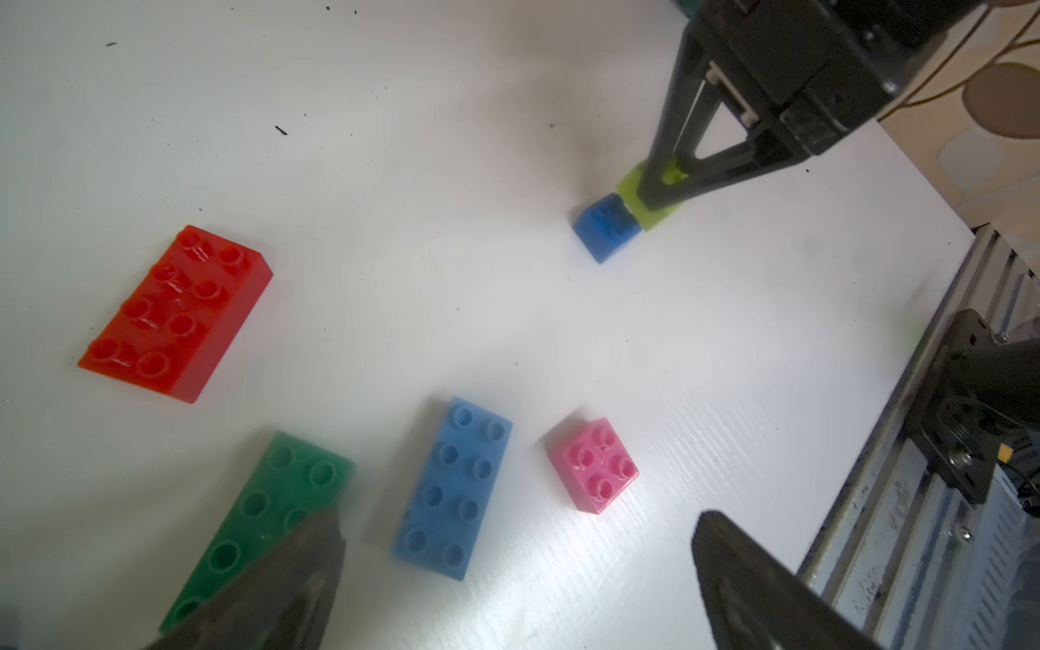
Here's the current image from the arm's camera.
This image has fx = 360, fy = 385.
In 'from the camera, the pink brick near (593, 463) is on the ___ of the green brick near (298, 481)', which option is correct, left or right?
right

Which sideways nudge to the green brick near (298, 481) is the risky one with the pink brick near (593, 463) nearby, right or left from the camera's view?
right

